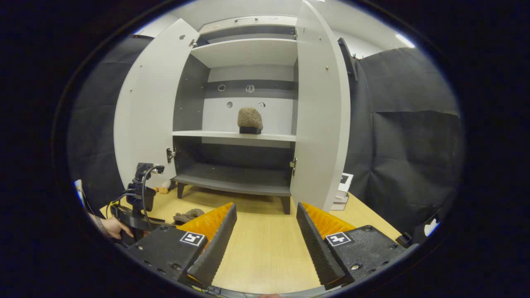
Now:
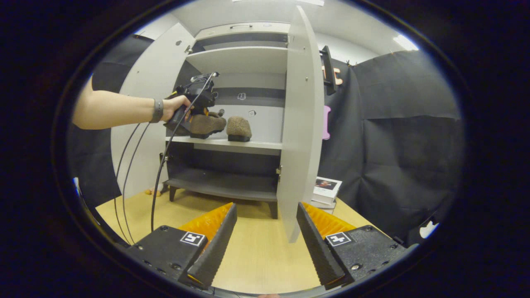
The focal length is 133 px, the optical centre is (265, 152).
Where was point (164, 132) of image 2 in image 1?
[171, 127]
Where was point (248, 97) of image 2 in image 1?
[256, 89]
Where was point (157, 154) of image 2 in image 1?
[164, 149]
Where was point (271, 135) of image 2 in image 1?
[282, 127]
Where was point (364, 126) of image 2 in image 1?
[374, 119]
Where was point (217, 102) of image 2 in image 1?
[224, 95]
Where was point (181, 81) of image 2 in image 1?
[186, 74]
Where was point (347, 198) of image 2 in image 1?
[357, 193]
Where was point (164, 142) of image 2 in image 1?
[171, 137]
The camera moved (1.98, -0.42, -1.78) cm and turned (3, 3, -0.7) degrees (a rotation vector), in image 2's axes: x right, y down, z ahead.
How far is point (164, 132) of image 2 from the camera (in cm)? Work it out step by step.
In image 1: (171, 127)
Lens distortion: too large to triangulate
Estimated depth ~ 41.3 cm
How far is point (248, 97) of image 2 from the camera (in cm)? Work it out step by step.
In image 1: (256, 89)
Lens distortion: too large to triangulate
Estimated depth ~ 65.5 cm
